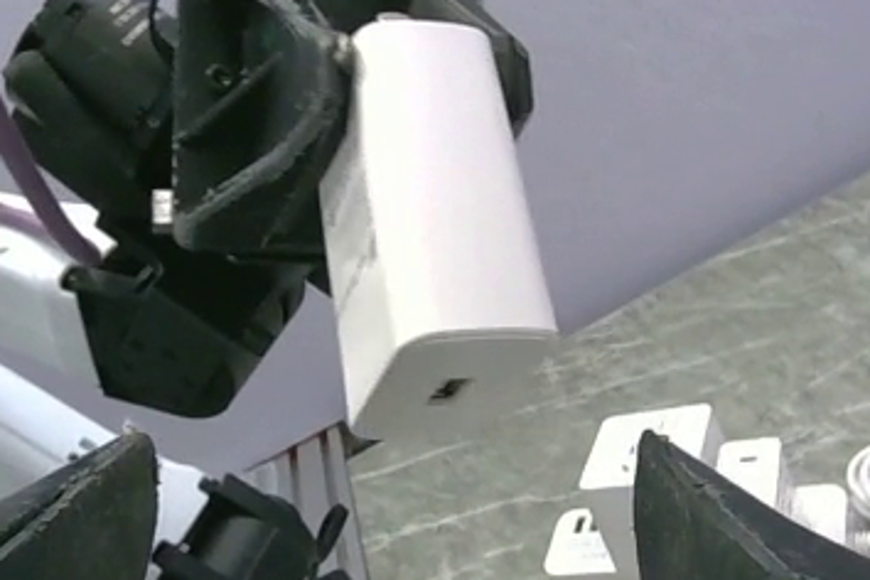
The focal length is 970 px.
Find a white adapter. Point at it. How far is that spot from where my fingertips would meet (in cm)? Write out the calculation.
Where the fingertips would meet: at (389, 461), depth ≈ 14.9 cm
White adapter: at (431, 237), depth ≈ 14.2 cm
Forward = object depth - fingertip depth = 14.2 - 14.9 = -0.7 cm
Right of the fingertips ≈ 0.6 cm
Down from the fingertips ≈ -3.4 cm
Total distance = √(forward² + right² + down²) = √((-0.7)² + 0.6² + (-3.4)²) = 3.5 cm
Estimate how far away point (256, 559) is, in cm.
49.0
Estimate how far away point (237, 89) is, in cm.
20.7
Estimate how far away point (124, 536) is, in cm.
13.3
